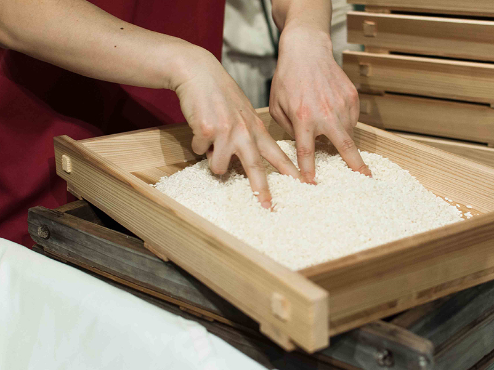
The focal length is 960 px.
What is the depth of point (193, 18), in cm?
131.7
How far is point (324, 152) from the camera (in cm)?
109.1
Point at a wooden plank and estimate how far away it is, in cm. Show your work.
Pixel: (200, 246)
Edges: (54, 144), (327, 335)
Apparent span = √((327 - 54)² + (335 - 144)²) = 333 px
Physical span ≈ 28.8 cm
Distance from the camera = focal length × physical span / apparent span = 960 × 28.8 / 333 = 83.0 cm
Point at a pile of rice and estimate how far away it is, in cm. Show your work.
Pixel: (315, 207)
Edges: (154, 185), (460, 212)
Apparent span = √((460 - 154)² + (212 - 185)²) = 307 px
Physical span ≈ 30.1 cm
Distance from the camera = focal length × physical span / apparent span = 960 × 30.1 / 307 = 94.1 cm
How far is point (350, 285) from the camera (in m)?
0.77
